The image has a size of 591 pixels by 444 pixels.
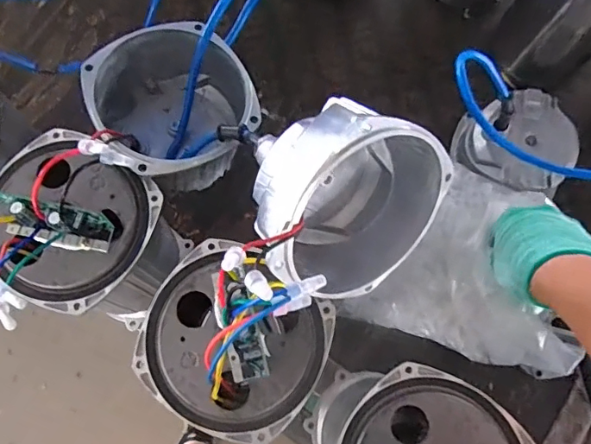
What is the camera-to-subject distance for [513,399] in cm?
57.1

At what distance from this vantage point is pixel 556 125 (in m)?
0.587

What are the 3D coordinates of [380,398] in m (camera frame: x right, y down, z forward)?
(0.060, 0.126, 0.340)

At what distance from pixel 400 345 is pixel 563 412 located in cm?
19.5

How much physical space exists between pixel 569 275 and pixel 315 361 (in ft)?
0.650

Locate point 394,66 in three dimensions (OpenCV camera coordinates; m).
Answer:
(0.135, -0.213, 0.684)

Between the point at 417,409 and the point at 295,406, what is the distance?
8.5cm

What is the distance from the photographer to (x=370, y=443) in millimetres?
331

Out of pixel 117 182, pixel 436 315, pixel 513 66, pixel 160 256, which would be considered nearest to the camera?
pixel 117 182

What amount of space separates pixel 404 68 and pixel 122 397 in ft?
3.522

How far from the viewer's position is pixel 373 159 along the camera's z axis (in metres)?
0.399

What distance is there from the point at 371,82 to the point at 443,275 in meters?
0.294

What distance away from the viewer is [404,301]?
551 millimetres

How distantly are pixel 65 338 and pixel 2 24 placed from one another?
0.894 metres

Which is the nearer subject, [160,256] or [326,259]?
[326,259]

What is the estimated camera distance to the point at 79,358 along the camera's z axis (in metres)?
1.276

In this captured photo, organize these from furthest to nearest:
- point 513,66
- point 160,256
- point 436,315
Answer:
point 513,66 → point 436,315 → point 160,256

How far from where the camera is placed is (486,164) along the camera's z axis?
0.579 m

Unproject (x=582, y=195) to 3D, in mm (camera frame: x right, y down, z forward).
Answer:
(362, -32, 636)

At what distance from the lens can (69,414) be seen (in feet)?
4.162

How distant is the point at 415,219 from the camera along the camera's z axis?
1.235 feet

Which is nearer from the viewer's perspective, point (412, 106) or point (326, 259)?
point (326, 259)

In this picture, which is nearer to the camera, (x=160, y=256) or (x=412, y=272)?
(x=160, y=256)
